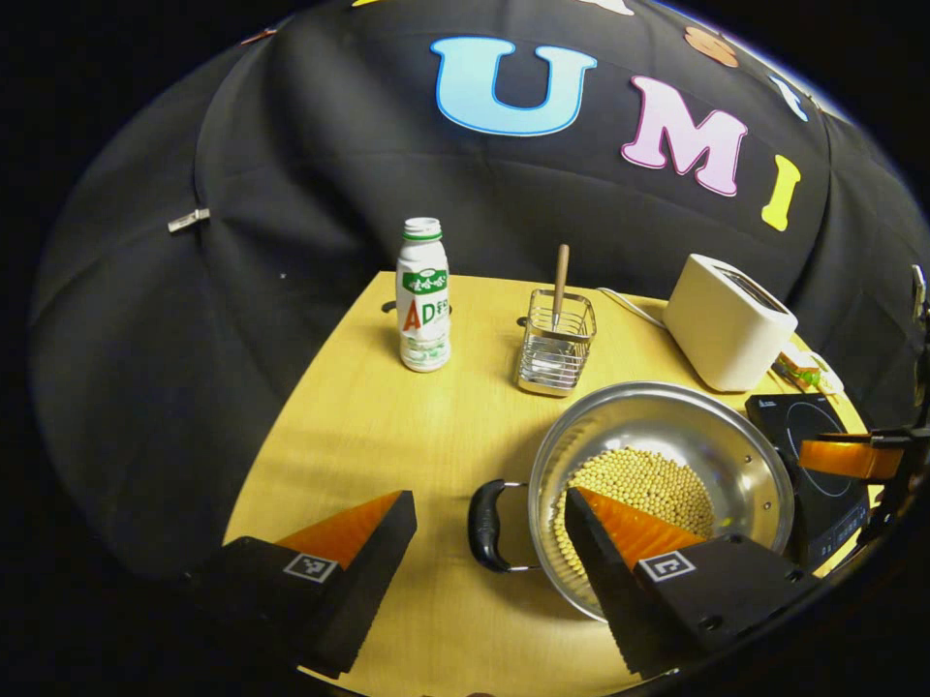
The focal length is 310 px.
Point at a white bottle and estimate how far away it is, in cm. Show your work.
Location: (422, 272)
Edges: (396, 294), (448, 294)
Size in pixels = 448 - 396 = 52 px
True size ≈ 5.4 cm
Depth = focal length × true size / size in pixels = 310 × 5.4 / 52 = 32.2 cm
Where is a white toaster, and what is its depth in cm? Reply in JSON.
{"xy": [732, 325], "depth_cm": 35.5}
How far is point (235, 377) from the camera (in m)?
0.503
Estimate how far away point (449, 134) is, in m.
0.445
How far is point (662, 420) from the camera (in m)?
0.293
